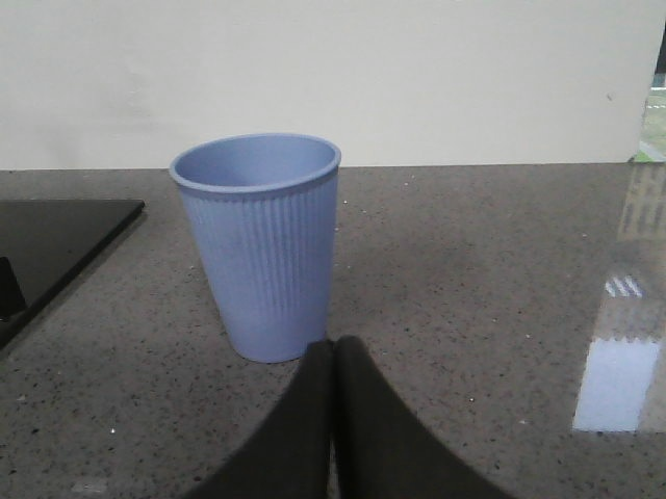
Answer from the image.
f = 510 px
How much farther off is the point at (623, 106) than the point at (239, 423)? (in centimeters) Round it. Say it as you would aloud.
=> twenty-six centimetres
When you look at this picture and think about how far things are from the camera, which would you say is nearer, the point at (341, 45) or the point at (400, 267)?
=> the point at (400, 267)
Quick one: depth of the point at (43, 75)? (in centimeters) Round it. Say it as you would aloud.
=> fifty-two centimetres
Depth estimate for the point at (42, 109), please. (in centimeters) Round it. Say it as you would aloud.
=> fifty-four centimetres
Say the depth of the point at (185, 129). (in centimeters) Round it. Say it as you would aloud.
=> fifty-four centimetres
Between the point at (185, 129) and the point at (623, 106), how far is it? (in centimeters) Round it. Say it as you would aloud.
=> forty-four centimetres
Between the point at (42, 109) and the point at (239, 423), what's the distance? (in centimeters) Round it. Say it as you would aloud.
=> forty-six centimetres
